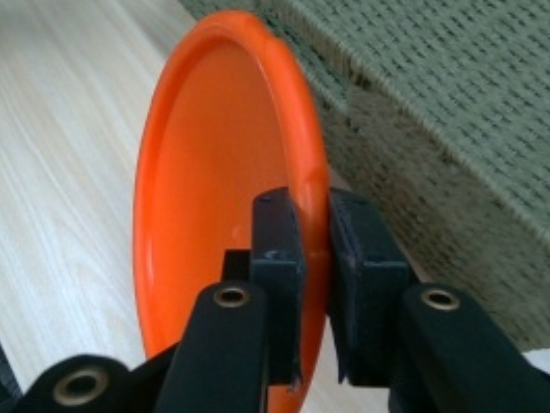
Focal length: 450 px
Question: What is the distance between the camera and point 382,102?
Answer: 203 millimetres.

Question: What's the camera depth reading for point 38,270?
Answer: 312 millimetres.

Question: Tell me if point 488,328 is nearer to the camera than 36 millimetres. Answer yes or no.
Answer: No.

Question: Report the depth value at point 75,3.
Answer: 396 millimetres.

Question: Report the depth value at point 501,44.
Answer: 337 millimetres.

